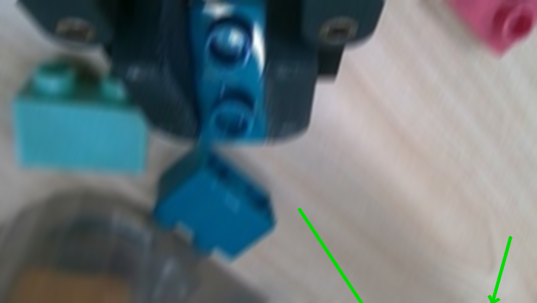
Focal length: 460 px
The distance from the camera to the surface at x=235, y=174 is 14 cm.
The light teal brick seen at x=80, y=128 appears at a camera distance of 11 cm.
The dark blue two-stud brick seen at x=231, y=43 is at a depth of 9 cm.
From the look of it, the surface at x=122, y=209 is 13 cm from the camera.
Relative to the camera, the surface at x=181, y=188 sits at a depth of 13 cm.
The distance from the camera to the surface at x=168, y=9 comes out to 7 cm.
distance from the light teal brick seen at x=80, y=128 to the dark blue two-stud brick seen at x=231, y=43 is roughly 5 cm
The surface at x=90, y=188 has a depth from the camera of 14 cm.
